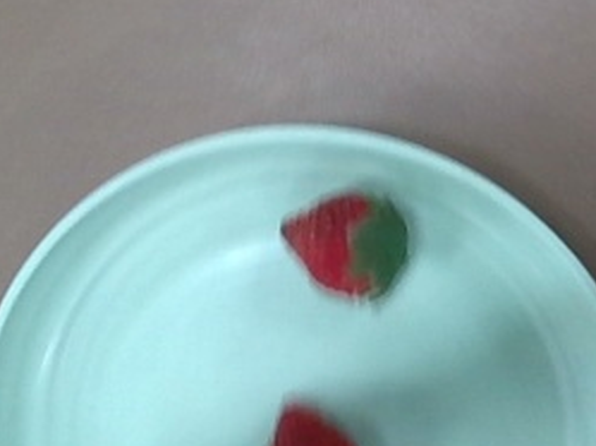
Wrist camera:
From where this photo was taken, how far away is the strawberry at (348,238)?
10.0 inches
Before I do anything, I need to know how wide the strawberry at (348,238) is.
1.2 inches
